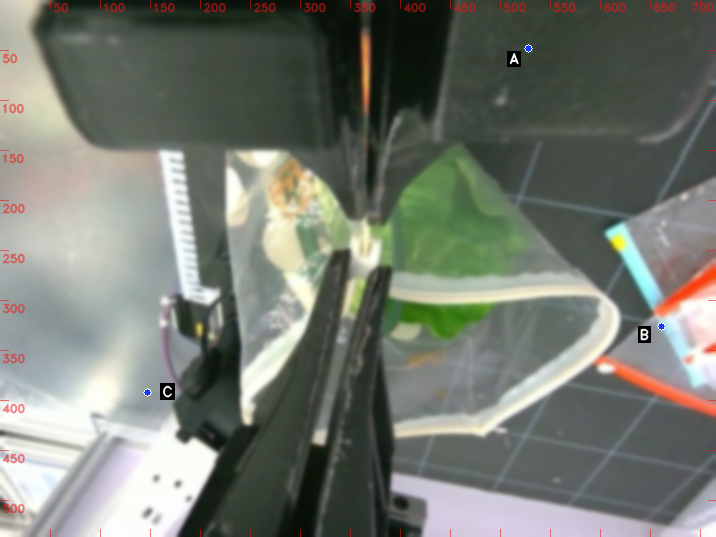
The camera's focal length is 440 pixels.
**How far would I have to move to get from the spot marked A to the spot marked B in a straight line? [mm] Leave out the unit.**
466

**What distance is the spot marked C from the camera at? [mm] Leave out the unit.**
605

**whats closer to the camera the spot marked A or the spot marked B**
spot marked A

